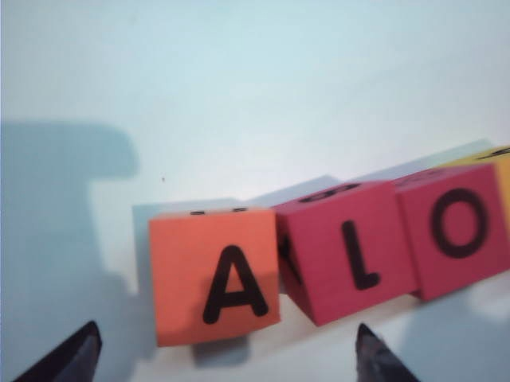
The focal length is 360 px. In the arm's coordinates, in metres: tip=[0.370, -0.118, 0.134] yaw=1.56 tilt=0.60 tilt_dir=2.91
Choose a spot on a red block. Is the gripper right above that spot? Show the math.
Red block: pixel (344, 258)
Spot straight below the gripper: (219, 293)
Gap right in the image: about 0.054 m
Gap up in the image: about 0.016 m
Image right, in the arm's axes = (cos(yaw), sin(yaw)) = (cos(1.56), sin(1.56)) = (0.011, 1.000)
Image up, in the arm's axes = (-sin(yaw), cos(yaw)) = (-1.000, 0.011)
Move = gap right * image right + gap up * image up = 0.054 * (0.011, 1.000) + 0.016 * (-1.000, 0.011) = (-0.015, 0.054) m
New position = tip + move = (0.370, -0.118) + (-0.015, 0.054) = (0.355, -0.064) m
Length of the move = sqrt((-0.015)^2 + 0.054^2) = 0.056 m
Lined up (within 0.02 m)? 0.056 >= 0.02, so no
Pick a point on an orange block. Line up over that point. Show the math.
Orange block: pixel (215, 258)
Spot straight below the gripper: (219, 293)
Gap right in the image: about -0.002 m
Gap up in the image: about 0.015 m
Image right, in the arm's axes = (cos(yaw), sin(yaw)) = (cos(1.56), sin(1.56)) = (0.011, 1.000)
Image up, in the arm's axes = (-sin(yaw), cos(yaw)) = (-1.000, 0.011)
Move = gap right * image right + gap up * image up = -0.002 * (0.011, 1.000) + 0.015 * (-1.000, 0.011) = (-0.015, -0.002) m
New position = tip + move = (0.370, -0.118) + (-0.015, -0.002) = (0.355, -0.120) m
Length of the move = sqrt((-0.015)^2 + (-0.002)^2) = 0.015 m
Lined up to begin with (within 0.02 m)? 0.015 < 0.02, so yes
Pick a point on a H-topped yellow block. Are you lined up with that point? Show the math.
H-topped yellow block: pixel (498, 155)
Spot straight below the gripper: (219, 293)
Gap right in the image: about 0.143 m
Gap up in the image: about 0.069 m
Image right, in the arm's axes = (cos(yaw), sin(yaw)) = (cos(1.56), sin(1.56)) = (0.011, 1.000)
Image up, in the arm's axes = (-sin(yaw), cos(yaw)) = (-1.000, 0.011)
Move = gap right * image right + gap up * image up = 0.143 * (0.011, 1.000) + 0.069 * (-1.000, 0.011) = (-0.067, 0.144) m
New position = tip + move = (0.370, -0.118) + (-0.067, 0.144) = (0.303, 0.026) m
Length of the move = sqrt((-0.067)^2 + 0.144^2) = 0.159 m
Lined up (within 0.02 m)? 0.159 >= 0.02, so no
